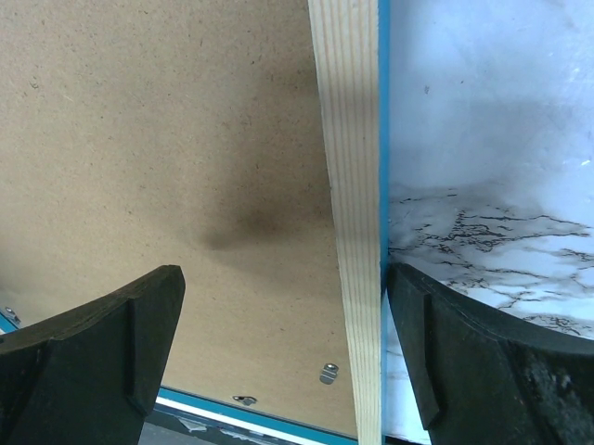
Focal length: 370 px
1. what's the gap in depth from the spot at pixel <468, 385> to the spot at pixel <327, 273>
A: 1 cm B: 8 cm C: 4 cm D: 2 cm
B
2. what's the gap in depth from the spot at pixel <393, 99> to the spot at pixel <318, 245>
Roughly is fine.
5 cm
3. what's the gap in depth from the spot at pixel <371, 101> to the spot at pixel <251, 174>
A: 5 cm B: 8 cm
A
4. what is distance of the spot at pixel <183, 291> to the camera
A: 32 cm B: 69 cm C: 15 cm
C
5. Please determine how far apart the spot at pixel <327, 273> and the spot at pixel <371, 101> are.
A: 6 cm B: 9 cm
B
